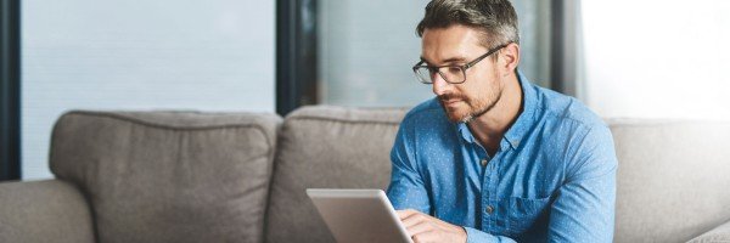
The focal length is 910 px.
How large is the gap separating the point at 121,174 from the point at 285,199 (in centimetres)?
48

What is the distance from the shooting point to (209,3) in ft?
10.5

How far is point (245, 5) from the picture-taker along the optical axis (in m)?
3.17

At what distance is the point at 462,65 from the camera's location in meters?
1.70

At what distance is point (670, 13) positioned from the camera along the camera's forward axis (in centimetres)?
272

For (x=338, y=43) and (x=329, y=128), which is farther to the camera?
(x=338, y=43)

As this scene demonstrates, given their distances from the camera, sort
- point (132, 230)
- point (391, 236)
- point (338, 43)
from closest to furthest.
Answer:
point (391, 236), point (132, 230), point (338, 43)

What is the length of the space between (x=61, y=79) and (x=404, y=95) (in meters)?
1.27

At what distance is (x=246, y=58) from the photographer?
3174 millimetres

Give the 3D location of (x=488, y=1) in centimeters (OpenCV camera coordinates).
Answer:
(24, -23, 175)

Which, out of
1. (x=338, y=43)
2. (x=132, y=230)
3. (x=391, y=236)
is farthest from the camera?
(x=338, y=43)

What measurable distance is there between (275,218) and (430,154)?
0.69 metres

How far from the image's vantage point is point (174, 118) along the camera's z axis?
262 centimetres

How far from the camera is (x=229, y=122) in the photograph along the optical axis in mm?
2568

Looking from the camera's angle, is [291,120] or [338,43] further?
[338,43]

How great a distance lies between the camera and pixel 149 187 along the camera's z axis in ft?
8.22

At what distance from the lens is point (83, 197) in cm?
259

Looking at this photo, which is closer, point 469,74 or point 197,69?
point 469,74

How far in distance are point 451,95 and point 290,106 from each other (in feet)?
4.86

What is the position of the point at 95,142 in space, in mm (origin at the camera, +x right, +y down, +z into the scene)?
(-775, 61, 2621)

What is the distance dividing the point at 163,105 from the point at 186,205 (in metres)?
0.87

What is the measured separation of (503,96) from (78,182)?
138 centimetres

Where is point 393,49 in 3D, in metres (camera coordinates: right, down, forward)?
(0.10, -0.24, 3.08)
